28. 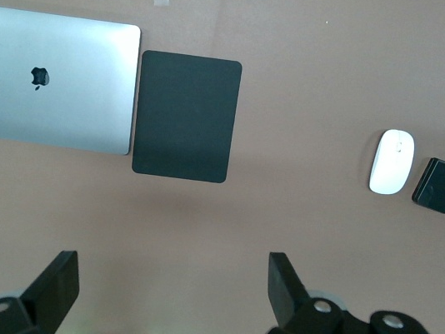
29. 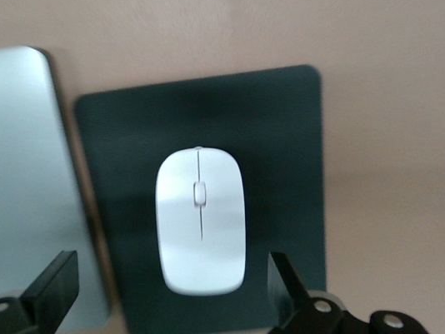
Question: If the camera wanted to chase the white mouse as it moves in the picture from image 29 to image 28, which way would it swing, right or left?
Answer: Right.

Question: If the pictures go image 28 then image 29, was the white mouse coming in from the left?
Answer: No.

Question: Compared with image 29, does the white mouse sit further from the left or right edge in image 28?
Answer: Left.

